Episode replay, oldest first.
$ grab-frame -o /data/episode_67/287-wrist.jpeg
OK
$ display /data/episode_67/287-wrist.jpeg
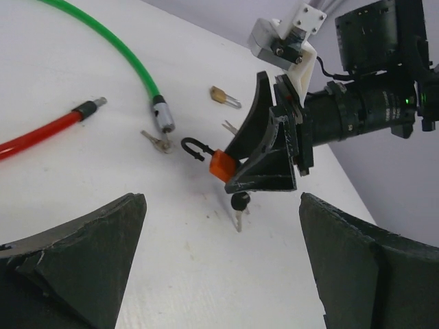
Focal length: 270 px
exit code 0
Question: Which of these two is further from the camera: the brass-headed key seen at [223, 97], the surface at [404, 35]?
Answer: the brass-headed key seen at [223, 97]

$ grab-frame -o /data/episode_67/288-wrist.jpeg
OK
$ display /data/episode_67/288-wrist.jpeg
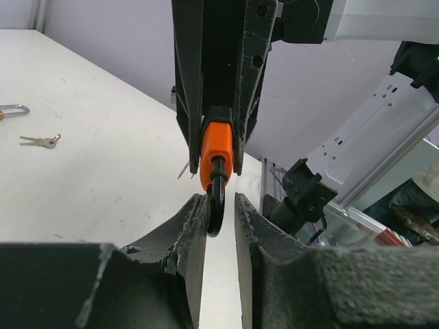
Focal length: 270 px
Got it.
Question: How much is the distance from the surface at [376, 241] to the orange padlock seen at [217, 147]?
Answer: about 81 centimeters

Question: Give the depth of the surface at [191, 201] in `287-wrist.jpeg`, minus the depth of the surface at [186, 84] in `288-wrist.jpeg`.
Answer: 16 centimeters

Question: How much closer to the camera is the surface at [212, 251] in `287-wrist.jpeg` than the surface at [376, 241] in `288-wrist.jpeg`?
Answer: 46 centimeters

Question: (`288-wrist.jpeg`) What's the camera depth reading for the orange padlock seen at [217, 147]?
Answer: about 16 centimeters

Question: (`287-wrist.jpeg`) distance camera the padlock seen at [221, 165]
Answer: about 31 centimeters

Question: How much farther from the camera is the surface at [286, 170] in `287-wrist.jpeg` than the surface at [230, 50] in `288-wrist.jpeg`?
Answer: 8 centimeters

